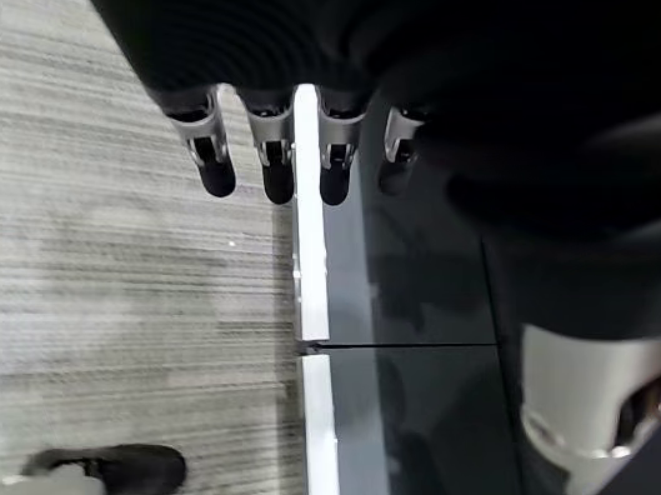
Relative to the camera, the surface at (125,253) sits at a depth of 601mm.
Given the surface at (200,36) and the surface at (351,213), the farther one from the lens is the surface at (351,213).
Measured in 3D, the distance from the surface at (144,416) to the surface at (469,330) is 501mm.
The surface at (125,253) and the surface at (351,213) are 349mm apart.
